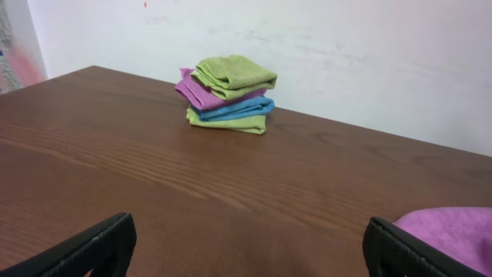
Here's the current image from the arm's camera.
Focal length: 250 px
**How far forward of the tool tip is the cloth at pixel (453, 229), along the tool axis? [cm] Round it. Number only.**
18

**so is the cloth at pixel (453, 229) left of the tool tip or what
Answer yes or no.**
No.

